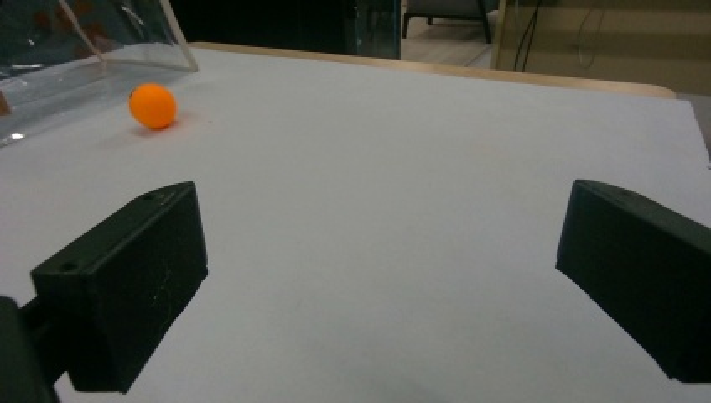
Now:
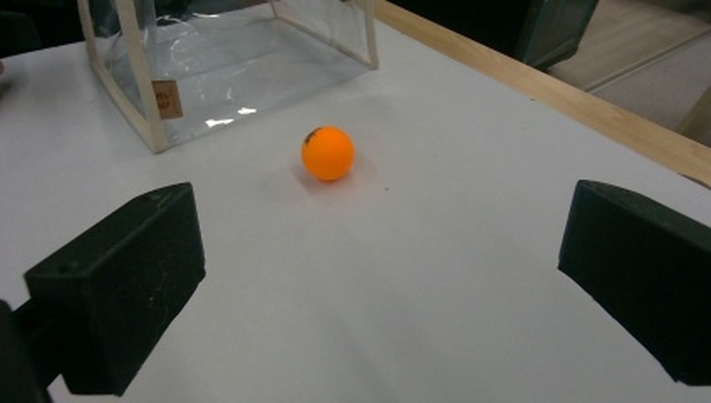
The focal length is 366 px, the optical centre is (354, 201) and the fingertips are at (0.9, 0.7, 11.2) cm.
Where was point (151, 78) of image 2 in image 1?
out of view
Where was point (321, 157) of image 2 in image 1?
[145, 104]
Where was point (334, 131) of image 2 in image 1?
[155, 88]
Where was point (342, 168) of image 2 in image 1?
[168, 115]
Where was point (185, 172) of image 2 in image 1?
[23, 155]
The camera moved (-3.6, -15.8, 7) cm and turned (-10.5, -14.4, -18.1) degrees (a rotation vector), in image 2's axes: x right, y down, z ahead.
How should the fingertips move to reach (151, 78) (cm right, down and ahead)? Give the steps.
In image 1: out of view, so can't triangulate
Depth ≈ 27.8 cm
Right of the camera ≈ -15.6 cm
Down from the camera ≈ -9.4 cm
Offset = (right, down, depth) − fingertips = (-15.6, -9.4, 27.8) − (0.9, 0.7, 11.2) = (-16.5, -10.1, 16.6) cm
Between the fingers? no
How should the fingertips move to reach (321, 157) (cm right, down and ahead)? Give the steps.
In image 1: (145, 104)
Lens distortion: small
Corrected for the turn = (145, 104) rotated by (10.5, 14.4, 18.1) degrees = (290, -5)
Shift in y = -5 − 157 = -162 px
Pixels from centre = -5 − 201 = -206 px
Depth = (focal length × move down − pixels from centre × move ahead) ÷ shift = (366 × (-15.8) − (-206) × 7) ÷ (-162) = (-5782.8 − (-1442)) ÷ (-162) = -4340.8 ÷ (-162) = 26.8 cm
Right of the camera = (x − centre x) × depth ÷ focal length = (321 − 354) × 26.8 ÷ 366 = -2.4 cm
Down from the camera = (y − centre y) × depth ÷ focal length = (157 − 201) × 26.8 ÷ 366 = -3.2 cm
Offset = (right, down, depth) − fingertips = (-2.4, -3.2, 26.8) − (0.9, 0.7, 11.2) = (-3.3, -3.9, 15.6) cm
Between the fingers? no
